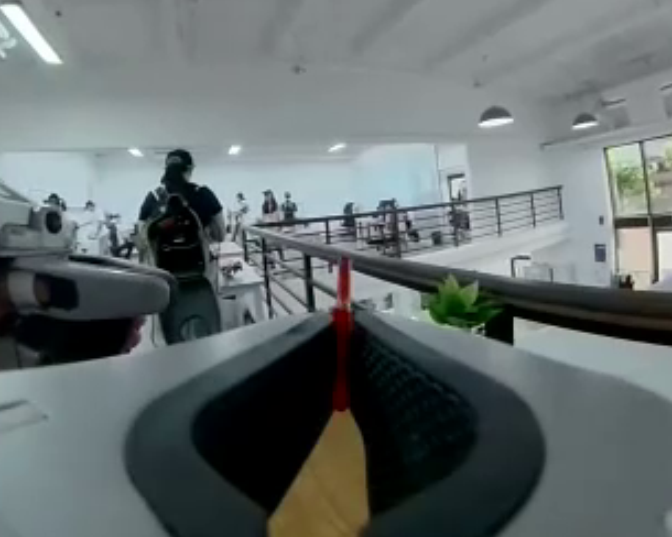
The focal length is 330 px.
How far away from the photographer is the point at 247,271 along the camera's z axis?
2727mm

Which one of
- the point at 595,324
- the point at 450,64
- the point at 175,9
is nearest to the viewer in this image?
the point at 595,324

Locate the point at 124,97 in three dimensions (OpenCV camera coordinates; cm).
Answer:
(-322.5, -230.4, 399.7)

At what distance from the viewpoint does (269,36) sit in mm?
3974

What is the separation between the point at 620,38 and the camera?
141.73 inches

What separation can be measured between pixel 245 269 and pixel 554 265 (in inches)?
290.80

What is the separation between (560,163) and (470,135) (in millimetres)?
2661

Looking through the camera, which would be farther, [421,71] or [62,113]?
[421,71]

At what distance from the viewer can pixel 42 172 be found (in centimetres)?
437.1

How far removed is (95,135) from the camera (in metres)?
4.045

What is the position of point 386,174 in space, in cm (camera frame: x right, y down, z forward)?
(100.4, -180.3, 631.3)

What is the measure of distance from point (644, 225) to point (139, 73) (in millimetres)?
10231

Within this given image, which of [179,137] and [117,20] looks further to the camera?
[179,137]

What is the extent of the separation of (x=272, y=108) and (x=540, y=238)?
20.743ft

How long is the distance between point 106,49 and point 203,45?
1.452m

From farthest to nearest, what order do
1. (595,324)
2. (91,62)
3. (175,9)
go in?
(91,62) > (175,9) > (595,324)

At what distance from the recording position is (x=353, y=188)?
6.256m

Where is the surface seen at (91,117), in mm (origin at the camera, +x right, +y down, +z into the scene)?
(-3696, -1952, 3931)

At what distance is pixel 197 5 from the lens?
2745mm

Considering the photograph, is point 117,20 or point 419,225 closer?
point 117,20

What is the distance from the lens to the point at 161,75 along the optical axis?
4.059 metres

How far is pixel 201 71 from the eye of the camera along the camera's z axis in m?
4.211

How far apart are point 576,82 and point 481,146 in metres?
2.552
